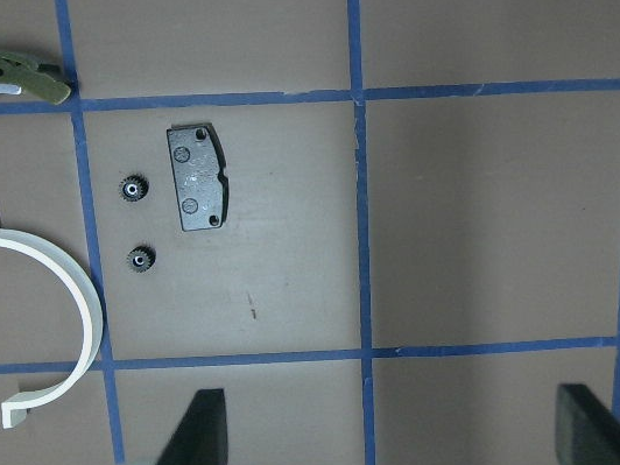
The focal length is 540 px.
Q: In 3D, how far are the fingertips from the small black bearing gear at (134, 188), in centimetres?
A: 37.0
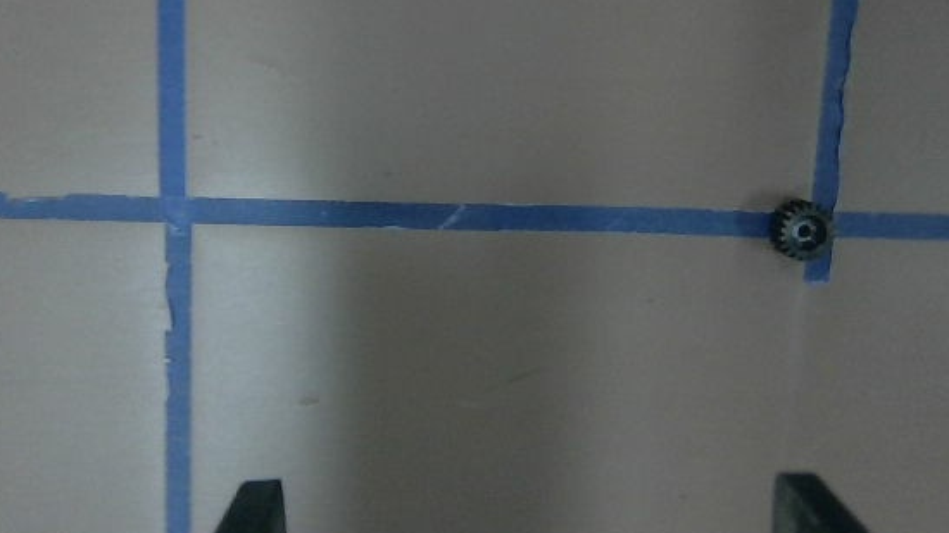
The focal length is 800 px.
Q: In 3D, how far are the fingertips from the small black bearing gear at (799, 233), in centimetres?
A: 18.4
